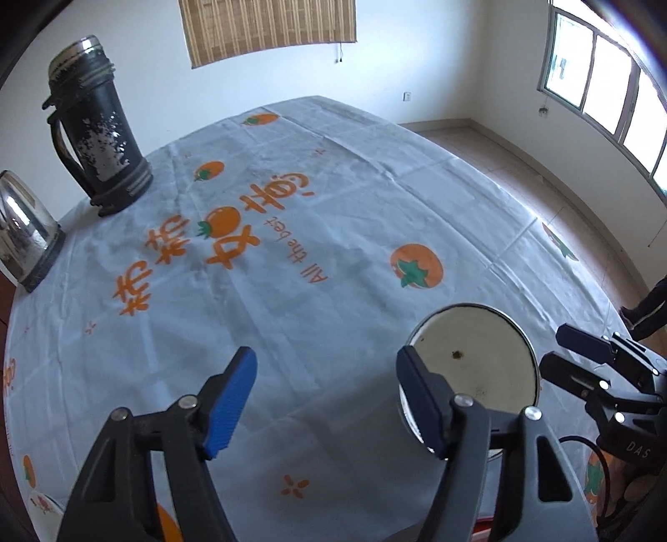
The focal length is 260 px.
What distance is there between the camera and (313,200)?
0.289 metres

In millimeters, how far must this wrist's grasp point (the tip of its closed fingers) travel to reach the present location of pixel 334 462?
88

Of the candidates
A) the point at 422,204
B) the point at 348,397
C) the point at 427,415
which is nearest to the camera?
the point at 427,415

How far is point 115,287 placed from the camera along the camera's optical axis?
0.231m

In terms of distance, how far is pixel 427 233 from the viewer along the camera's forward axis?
0.842ft

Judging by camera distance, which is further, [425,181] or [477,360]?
[425,181]

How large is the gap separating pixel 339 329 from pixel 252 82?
1.749 m

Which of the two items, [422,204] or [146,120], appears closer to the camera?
[422,204]

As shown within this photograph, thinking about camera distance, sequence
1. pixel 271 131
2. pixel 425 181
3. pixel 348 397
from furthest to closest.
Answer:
pixel 271 131 > pixel 425 181 > pixel 348 397

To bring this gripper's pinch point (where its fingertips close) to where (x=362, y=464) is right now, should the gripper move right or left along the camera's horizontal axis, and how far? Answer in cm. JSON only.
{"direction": "right", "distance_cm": 2.5}

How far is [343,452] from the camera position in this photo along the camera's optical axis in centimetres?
14.8

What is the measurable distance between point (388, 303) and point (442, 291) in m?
0.055

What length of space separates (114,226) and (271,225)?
286 millimetres

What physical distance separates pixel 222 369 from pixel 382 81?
235.8 centimetres

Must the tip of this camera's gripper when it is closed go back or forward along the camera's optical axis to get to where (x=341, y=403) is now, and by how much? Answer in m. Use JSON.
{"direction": "forward", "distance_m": 0.037}

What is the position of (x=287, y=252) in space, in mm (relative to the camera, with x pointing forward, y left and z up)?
(245, 38, 32)

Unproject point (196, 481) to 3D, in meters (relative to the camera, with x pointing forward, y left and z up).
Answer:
(0.042, 0.031, -0.047)

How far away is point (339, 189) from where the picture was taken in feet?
0.984

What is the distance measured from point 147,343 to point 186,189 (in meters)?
0.246

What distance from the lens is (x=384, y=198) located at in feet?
0.948

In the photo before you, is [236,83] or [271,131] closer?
[271,131]

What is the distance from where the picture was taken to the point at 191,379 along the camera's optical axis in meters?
0.177

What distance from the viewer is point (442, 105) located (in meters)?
2.060

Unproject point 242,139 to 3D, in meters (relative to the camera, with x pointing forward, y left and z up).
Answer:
(0.411, 0.160, 0.280)

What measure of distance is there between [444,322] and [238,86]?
1766 millimetres

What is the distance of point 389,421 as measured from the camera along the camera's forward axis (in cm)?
15.8

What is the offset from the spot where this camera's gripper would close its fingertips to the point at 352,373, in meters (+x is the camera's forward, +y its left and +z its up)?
(0.050, -0.020, -0.030)
